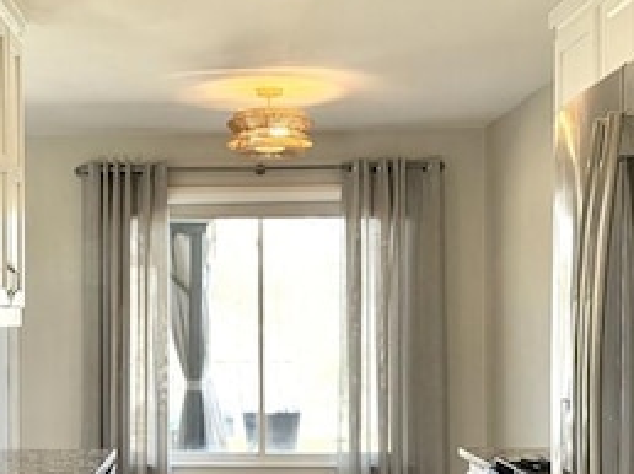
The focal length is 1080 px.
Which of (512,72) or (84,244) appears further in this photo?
(84,244)

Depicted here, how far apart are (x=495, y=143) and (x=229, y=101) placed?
174 cm

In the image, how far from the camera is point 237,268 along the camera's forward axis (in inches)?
260

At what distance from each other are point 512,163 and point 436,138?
685mm

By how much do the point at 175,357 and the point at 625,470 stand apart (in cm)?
489

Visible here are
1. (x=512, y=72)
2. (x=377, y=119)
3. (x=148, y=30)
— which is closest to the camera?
(x=148, y=30)

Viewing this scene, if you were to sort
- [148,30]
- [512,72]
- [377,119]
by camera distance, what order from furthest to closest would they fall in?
[377,119], [512,72], [148,30]

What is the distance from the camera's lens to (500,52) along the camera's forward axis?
464 cm

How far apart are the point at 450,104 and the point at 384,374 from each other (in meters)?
1.60

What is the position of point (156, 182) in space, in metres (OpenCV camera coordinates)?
(-0.95, -0.32, 6.35)

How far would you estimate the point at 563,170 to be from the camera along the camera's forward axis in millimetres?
2196

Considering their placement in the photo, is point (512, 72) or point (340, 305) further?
point (340, 305)

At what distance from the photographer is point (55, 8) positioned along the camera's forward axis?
12.2 ft

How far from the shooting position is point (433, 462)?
640cm

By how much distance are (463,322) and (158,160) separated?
2.04m

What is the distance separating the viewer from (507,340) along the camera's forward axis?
20.0 feet

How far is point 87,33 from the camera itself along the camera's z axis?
4075mm

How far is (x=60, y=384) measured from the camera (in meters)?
6.32

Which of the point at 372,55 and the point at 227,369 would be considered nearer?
the point at 372,55

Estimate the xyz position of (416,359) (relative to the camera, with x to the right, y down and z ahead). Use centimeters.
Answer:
(57, 72, 641)

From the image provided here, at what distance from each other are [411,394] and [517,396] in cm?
75

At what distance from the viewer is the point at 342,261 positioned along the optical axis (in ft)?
21.3

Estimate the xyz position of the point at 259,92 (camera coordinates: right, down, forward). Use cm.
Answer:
(-28, -68, 521)
